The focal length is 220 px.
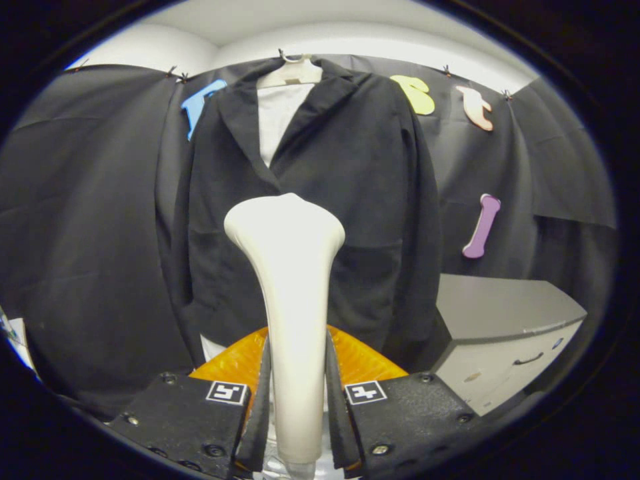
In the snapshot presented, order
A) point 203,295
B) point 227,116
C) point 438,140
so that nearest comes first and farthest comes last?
point 227,116 → point 203,295 → point 438,140

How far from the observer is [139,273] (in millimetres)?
705

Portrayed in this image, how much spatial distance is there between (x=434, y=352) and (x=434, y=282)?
135 mm

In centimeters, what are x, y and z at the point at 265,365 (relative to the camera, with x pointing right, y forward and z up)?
(-2.6, 8.8, -7.2)

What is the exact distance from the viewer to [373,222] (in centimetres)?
27.8

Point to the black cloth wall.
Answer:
(90, 221)

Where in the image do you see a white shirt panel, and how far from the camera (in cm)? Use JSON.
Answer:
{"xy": [277, 121], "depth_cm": 29.5}

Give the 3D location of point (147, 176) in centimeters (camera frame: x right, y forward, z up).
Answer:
(-75.9, 68.0, 33.5)

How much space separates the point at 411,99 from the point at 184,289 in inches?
40.25

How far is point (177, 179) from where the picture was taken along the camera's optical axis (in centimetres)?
78.1

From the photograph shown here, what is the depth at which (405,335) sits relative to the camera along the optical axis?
30.3 centimetres

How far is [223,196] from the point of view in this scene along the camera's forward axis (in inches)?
11.97

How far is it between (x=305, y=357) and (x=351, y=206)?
22.6 cm

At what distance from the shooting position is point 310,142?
28.4cm

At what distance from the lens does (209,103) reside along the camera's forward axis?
30.5cm

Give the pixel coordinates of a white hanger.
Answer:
[291,73]

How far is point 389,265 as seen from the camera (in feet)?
0.904

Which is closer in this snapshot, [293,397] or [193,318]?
[293,397]

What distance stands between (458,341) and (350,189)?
295 mm

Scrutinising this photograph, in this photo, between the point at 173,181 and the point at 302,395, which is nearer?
the point at 302,395
